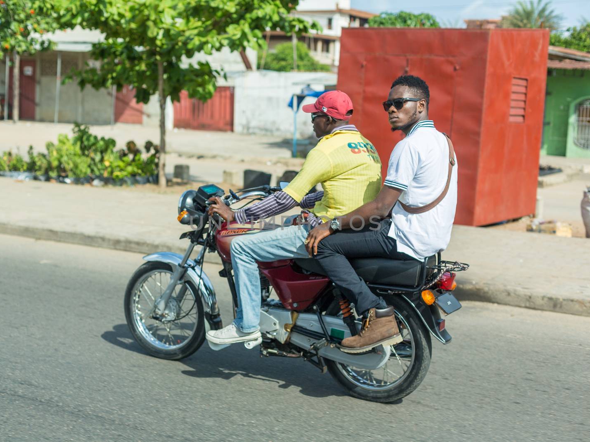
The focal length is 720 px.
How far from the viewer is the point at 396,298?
4201 mm

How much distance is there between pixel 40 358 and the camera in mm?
4931

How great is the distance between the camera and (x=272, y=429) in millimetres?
3948

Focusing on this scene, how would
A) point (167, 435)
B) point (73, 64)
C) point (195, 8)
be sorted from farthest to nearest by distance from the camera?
1. point (73, 64)
2. point (195, 8)
3. point (167, 435)

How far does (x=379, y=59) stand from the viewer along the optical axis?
10.8 m

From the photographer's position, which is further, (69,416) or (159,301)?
(159,301)

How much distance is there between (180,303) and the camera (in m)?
4.94

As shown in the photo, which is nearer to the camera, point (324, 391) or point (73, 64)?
point (324, 391)

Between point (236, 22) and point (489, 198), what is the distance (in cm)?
532

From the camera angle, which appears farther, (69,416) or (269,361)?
(269,361)

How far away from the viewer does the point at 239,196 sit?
466 cm

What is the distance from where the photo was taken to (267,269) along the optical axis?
4459 mm

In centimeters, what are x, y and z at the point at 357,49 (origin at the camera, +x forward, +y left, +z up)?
(1105, -95, 261)

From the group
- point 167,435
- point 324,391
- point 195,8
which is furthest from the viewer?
point 195,8

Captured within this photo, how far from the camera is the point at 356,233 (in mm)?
4193

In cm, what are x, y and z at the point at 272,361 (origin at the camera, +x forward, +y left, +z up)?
(515, 16, -100)

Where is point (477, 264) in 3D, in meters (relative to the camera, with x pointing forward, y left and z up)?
(7.75, -1.94, -0.46)

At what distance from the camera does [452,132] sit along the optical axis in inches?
408

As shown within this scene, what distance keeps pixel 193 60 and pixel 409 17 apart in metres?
18.6

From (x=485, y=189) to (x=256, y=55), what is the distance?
29288mm

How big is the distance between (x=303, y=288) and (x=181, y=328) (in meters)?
1.15

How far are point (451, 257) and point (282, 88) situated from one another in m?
23.6

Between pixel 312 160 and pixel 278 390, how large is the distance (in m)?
1.49
